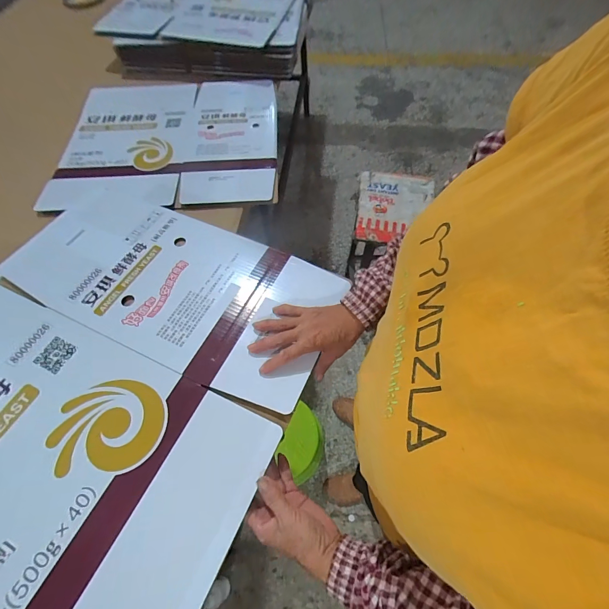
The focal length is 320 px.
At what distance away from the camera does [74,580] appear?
12.63 inches

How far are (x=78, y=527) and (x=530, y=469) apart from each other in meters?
0.44

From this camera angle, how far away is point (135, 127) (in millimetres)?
926

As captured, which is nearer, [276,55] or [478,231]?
[478,231]

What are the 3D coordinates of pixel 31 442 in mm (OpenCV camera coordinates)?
(-334, 169, 387)

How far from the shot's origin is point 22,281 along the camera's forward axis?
1.646ft

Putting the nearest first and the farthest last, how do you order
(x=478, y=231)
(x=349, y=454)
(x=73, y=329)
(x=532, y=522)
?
(x=532, y=522) → (x=478, y=231) → (x=73, y=329) → (x=349, y=454)

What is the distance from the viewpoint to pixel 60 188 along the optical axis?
799 millimetres

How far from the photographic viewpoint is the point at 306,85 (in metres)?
1.97

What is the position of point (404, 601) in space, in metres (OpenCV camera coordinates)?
(0.087, 0.257, 0.273)

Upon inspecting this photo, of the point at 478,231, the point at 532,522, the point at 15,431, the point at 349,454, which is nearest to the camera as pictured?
the point at 532,522

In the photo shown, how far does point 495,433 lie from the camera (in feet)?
0.42

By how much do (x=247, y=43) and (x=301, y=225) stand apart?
73.3 centimetres

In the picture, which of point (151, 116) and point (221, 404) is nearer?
point (221, 404)

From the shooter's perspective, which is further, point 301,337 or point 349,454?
point 349,454

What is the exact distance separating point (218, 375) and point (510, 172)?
1.267 feet

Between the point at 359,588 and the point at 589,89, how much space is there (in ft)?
1.32

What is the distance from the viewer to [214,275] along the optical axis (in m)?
0.51

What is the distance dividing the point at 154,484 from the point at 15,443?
18.3 centimetres

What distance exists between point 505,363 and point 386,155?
77.90 inches

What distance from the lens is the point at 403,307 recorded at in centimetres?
21.6

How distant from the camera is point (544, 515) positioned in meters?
0.11

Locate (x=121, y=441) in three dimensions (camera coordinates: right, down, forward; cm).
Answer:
(-22.5, 16.9, 39.0)
